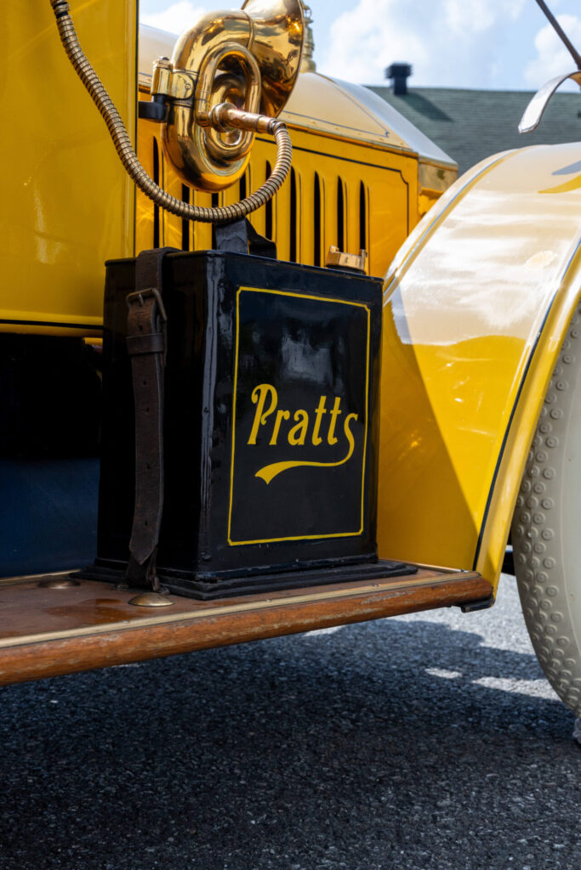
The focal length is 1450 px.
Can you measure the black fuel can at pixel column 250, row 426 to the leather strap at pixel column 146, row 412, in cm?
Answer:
Approximately 9 cm.
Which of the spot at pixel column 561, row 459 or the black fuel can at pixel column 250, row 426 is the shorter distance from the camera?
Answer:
The black fuel can at pixel column 250, row 426.
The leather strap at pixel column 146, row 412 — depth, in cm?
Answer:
Approximately 126 cm.
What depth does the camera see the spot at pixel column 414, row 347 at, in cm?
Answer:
Approximately 149 cm.
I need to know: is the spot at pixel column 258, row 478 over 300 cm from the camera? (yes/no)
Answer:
No.
